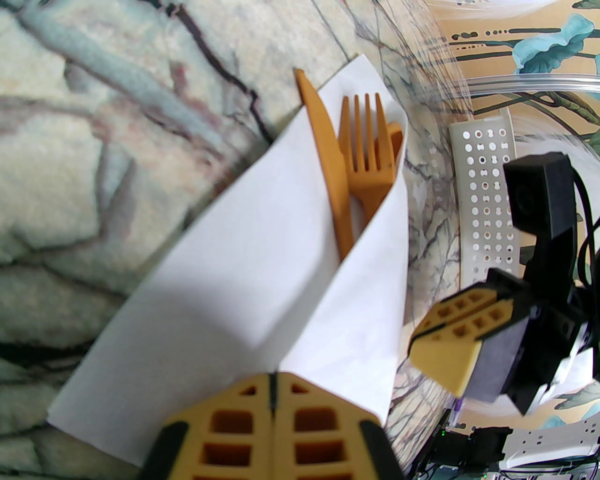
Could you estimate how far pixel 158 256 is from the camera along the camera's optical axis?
72 mm

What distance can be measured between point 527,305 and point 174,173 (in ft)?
0.576

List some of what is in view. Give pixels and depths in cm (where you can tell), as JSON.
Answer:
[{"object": "napkin", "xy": [243, 281], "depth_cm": 8.7}, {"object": "fork", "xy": [368, 155], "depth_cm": 11.9}, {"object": "knife", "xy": [327, 155], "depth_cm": 11.2}, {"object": "spoon", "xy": [396, 136]}]

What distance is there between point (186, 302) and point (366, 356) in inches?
3.48

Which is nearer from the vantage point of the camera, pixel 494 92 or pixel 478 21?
pixel 478 21

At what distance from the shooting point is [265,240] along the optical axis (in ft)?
0.301

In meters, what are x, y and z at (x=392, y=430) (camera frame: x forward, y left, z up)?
(0.203, -0.100, -0.166)

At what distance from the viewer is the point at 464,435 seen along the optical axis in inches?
13.80

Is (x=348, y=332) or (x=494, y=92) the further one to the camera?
(x=494, y=92)

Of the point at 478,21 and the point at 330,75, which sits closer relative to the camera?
the point at 330,75

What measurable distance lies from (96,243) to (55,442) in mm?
53

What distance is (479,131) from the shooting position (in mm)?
274

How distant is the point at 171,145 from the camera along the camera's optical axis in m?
0.074

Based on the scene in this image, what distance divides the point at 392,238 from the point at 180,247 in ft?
0.313

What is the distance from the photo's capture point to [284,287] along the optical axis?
0.317ft

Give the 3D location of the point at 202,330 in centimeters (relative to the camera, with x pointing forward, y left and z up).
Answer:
(7.7, 1.8, -2.6)

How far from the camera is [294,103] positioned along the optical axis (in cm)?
10.7

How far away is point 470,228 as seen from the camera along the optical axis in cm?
31.6
